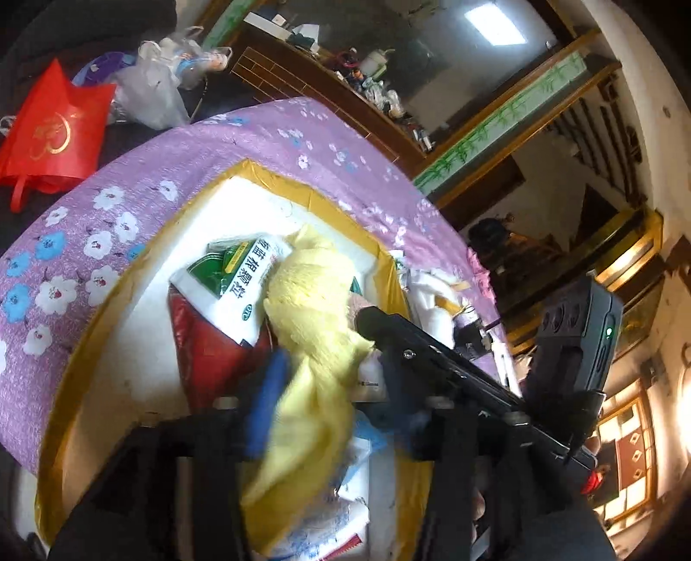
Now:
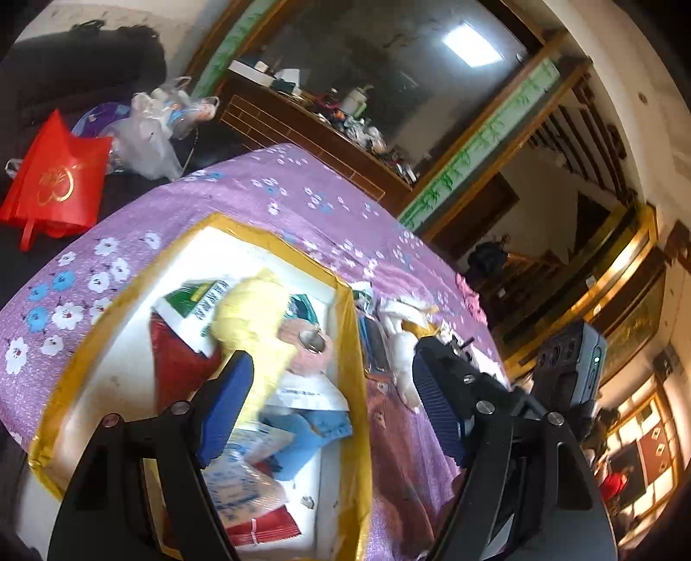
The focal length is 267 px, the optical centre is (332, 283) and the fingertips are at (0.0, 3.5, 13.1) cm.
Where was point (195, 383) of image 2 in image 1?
[235, 381]
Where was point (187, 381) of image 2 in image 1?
[226, 382]
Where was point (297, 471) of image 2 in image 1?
[355, 471]
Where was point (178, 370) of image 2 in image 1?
[212, 366]
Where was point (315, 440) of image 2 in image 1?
[374, 435]
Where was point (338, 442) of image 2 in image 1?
[394, 438]
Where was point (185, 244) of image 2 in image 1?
[210, 196]
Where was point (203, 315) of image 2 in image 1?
[244, 290]
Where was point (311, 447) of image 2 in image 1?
[369, 444]
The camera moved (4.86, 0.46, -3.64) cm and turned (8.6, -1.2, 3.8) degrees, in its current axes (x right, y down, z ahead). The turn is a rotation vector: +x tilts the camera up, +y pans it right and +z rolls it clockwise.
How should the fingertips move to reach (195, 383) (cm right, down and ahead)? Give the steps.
Same point in image 1: (235, 381)
Lens distortion: too large to triangulate
Estimated depth: about 14.4 cm
Right of the camera: about -8.6 cm
Down from the camera: about 6.3 cm
Offset = (right, down, depth) - fingertips = (-8.6, 6.3, 14.4) - (0.0, 3.5, 13.1) = (-8.6, 2.8, 1.3) cm
Is that point where the fingertips would close? no
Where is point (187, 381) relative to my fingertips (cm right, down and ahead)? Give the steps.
Same point in image 1: (226, 382)
Lens distortion: too large to triangulate
Estimated depth: about 14.2 cm
Right of the camera: about -9.2 cm
Down from the camera: about 6.1 cm
Offset = (right, down, depth) - fingertips = (-9.2, 6.1, 14.2) - (0.0, 3.5, 13.1) = (-9.2, 2.6, 1.1) cm
Is that point where the fingertips would close? no
